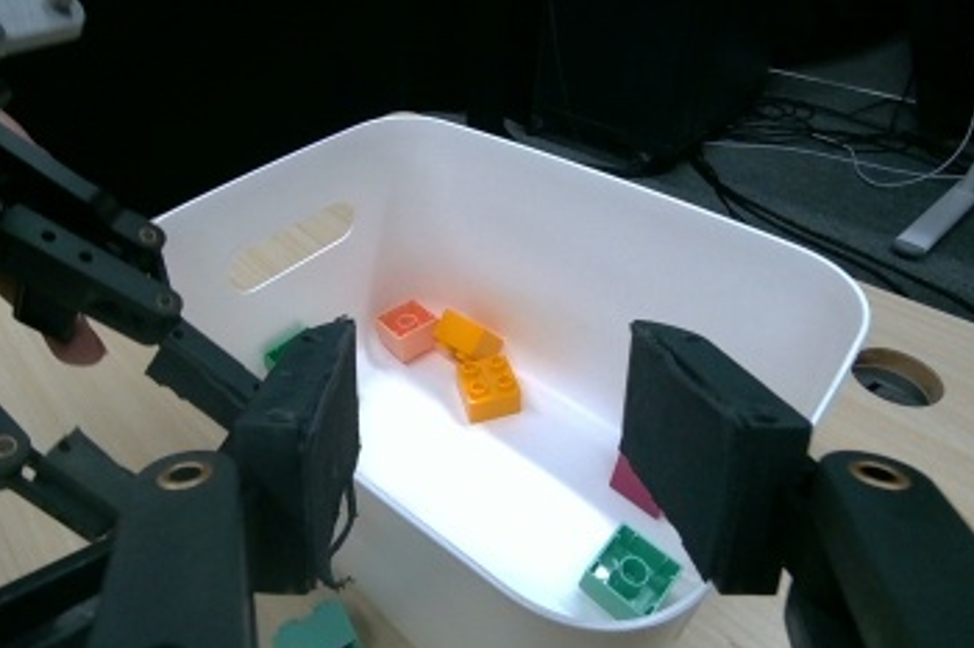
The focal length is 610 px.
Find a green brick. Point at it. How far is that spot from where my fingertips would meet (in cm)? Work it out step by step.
Where the fingertips would meet: pixel (489, 359), depth ≈ 11.2 cm
Green brick: pixel (630, 571), depth ≈ 27.2 cm
Ahead = object depth − fingertip depth = 27.2 − 11.2 = 16.0 cm
Right of the fingertips ≈ 7.6 cm
Down from the fingertips ≈ 10.6 cm
Straight-line distance = √(ahead² + right² + down²) = √(16.0² + 7.6² + 10.6²) = 20.6 cm
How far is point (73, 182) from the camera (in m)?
0.167
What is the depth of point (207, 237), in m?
0.292
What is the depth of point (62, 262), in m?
0.158
